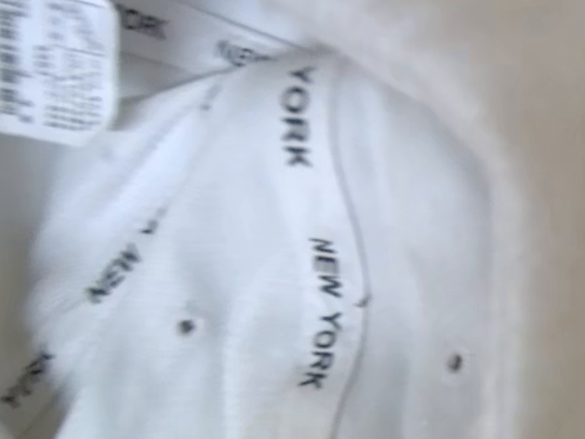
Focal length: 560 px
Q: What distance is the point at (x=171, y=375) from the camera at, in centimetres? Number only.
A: 12.2
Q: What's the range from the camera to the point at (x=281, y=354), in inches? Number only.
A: 4.5
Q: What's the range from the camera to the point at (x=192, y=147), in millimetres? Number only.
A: 129
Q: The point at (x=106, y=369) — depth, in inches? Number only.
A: 5.0
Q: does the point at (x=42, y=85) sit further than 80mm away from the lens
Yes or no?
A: yes
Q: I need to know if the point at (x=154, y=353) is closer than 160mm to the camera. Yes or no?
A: yes
